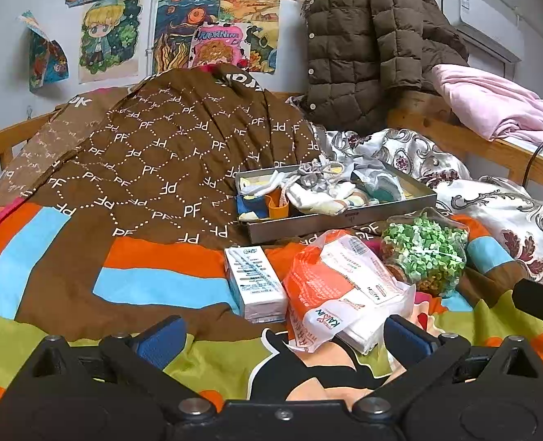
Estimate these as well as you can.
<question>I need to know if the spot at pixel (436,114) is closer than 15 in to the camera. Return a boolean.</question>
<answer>false</answer>
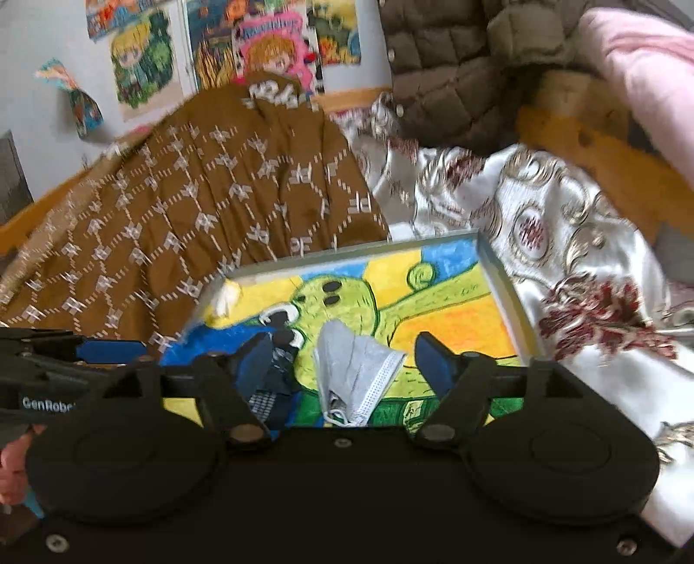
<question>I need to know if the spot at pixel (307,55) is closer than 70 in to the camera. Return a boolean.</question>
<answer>true</answer>
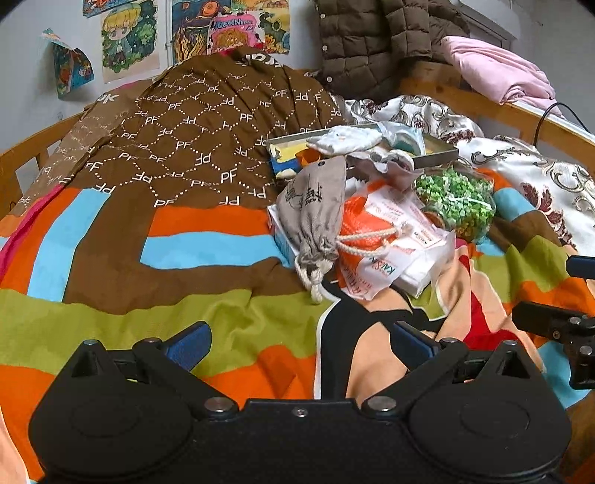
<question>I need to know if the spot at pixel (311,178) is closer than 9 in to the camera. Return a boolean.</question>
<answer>false</answer>
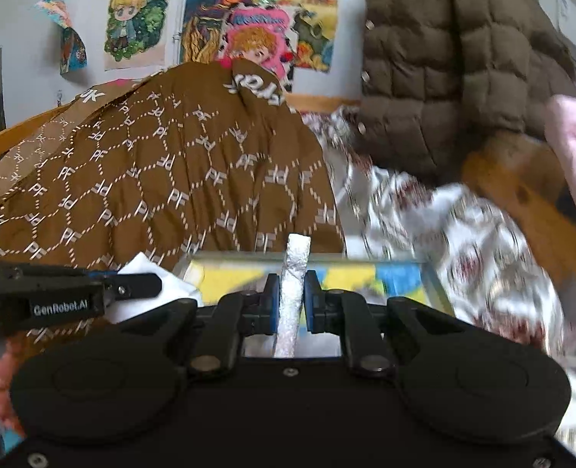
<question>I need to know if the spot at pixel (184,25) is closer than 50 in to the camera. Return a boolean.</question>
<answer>true</answer>
